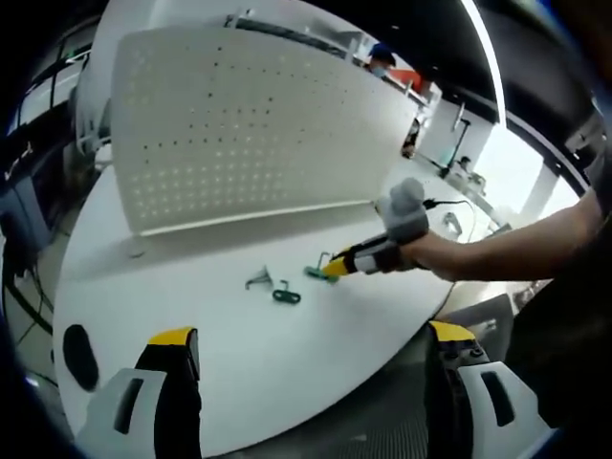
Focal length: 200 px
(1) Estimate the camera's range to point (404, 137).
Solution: 52.9 cm
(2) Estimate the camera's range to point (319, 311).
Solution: 30.8 cm
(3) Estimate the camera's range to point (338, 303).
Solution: 32.8 cm
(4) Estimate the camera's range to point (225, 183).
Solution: 35.0 cm
